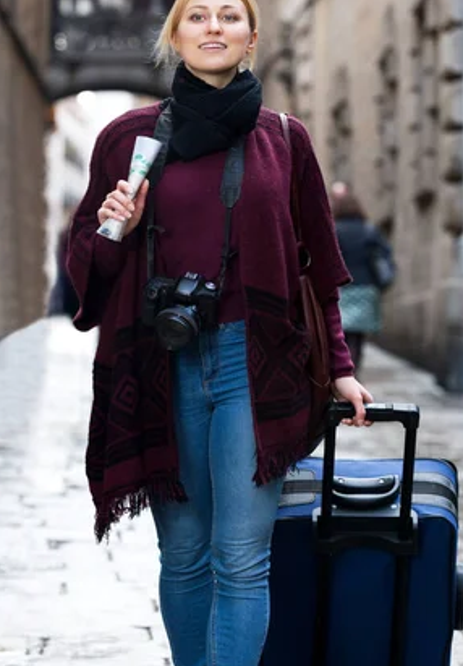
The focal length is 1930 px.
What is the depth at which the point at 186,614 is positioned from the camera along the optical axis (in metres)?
3.98

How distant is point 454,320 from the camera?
15520 mm

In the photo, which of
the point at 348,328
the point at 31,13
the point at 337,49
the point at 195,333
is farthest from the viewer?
the point at 31,13

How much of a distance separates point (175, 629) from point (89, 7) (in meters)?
35.1

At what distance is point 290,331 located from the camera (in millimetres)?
3825

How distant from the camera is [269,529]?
12.7ft

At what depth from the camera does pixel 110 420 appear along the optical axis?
12.7ft

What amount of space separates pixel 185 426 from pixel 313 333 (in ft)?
1.06

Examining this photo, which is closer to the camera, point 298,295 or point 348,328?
point 298,295

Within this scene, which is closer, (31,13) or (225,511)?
(225,511)

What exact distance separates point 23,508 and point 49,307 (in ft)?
13.5

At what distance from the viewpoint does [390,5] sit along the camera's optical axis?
64.8ft

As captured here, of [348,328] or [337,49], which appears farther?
[337,49]

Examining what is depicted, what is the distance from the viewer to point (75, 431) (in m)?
12.2

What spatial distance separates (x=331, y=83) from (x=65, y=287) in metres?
21.8

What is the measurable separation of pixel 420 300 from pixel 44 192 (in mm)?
18558

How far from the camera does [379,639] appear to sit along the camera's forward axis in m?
4.09

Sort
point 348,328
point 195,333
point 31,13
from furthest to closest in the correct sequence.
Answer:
1. point 31,13
2. point 348,328
3. point 195,333

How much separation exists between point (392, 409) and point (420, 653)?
1.78ft

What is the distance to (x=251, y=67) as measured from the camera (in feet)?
13.2

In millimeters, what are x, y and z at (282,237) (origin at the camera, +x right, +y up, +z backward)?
(102, 191, -3866)

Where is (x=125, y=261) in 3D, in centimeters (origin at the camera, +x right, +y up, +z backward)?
(-21, 14, -389)

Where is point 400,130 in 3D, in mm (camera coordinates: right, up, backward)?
(1685, 2015, -19217)
